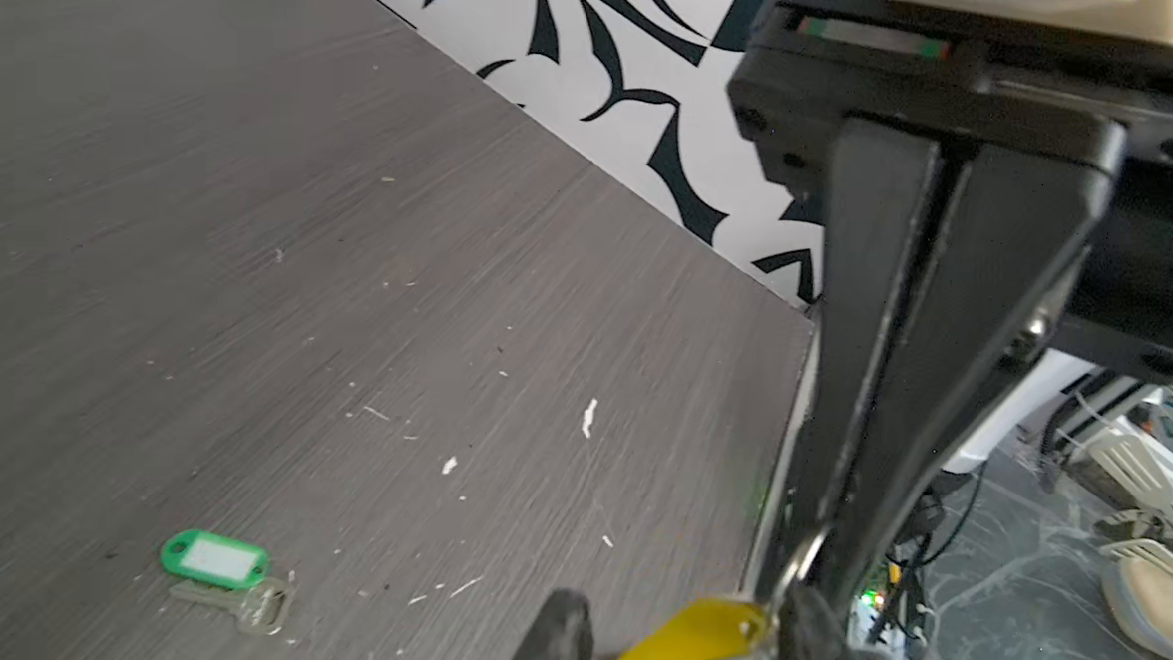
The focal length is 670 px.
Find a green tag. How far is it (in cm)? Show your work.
Pixel: (204, 556)
Endpoints: (163, 547), (266, 572)
Size in pixels = √((266 - 163)² + (572 - 547)²) = 106 px
Real size ≈ 5.0 cm
Distance = focal length · real size / size in pixels = 670 · 5.0 / 106 = 31.6 cm
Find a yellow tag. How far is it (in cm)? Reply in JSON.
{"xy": [709, 631], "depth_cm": 13.4}
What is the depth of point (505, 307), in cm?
54.5
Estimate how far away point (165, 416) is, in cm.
37.3
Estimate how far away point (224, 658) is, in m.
0.32
